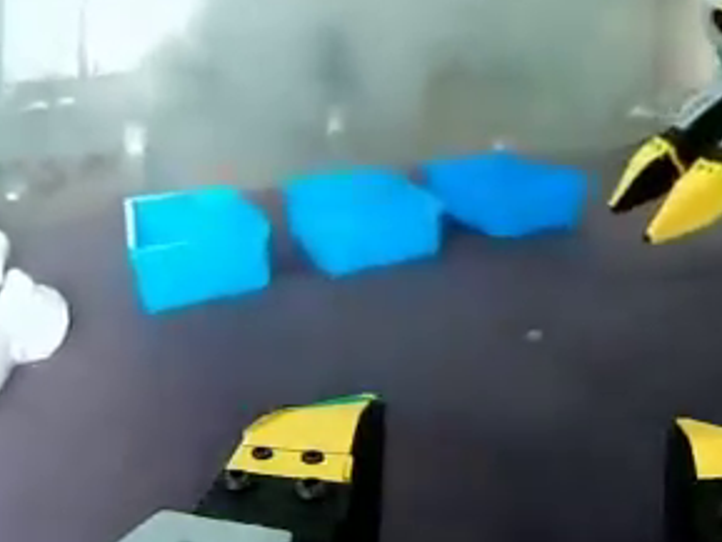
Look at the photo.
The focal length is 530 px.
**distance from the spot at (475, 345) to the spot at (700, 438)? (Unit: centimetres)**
25.8 centimetres

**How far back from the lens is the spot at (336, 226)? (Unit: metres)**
0.439 metres

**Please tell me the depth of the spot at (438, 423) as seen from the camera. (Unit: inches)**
10.8 inches

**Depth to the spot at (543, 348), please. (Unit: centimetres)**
32.8 centimetres

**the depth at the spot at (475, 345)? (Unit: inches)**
13.4 inches

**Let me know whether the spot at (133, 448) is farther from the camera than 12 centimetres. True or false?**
true

